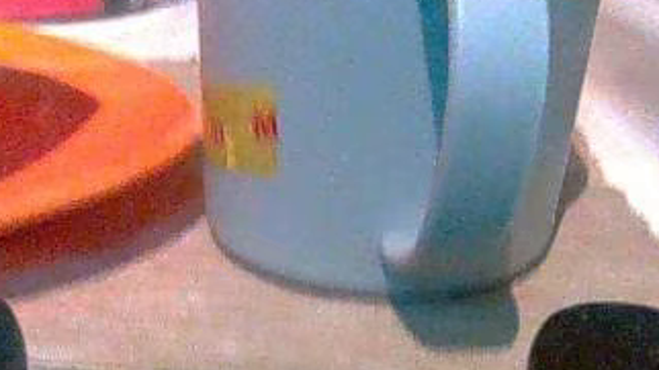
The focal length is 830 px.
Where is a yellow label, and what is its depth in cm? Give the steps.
Position in the image: (240, 111)
Edge pixels: (240, 84), (240, 170)
Apparent size = 170 - 84 = 86 px
Real size ≈ 1.6 cm
Distance from the camera = focal length · real size / apparent size = 830 · 1.6 / 86 = 15.4 cm
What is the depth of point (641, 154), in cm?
21.6
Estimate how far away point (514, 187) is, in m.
0.116
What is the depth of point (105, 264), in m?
0.174
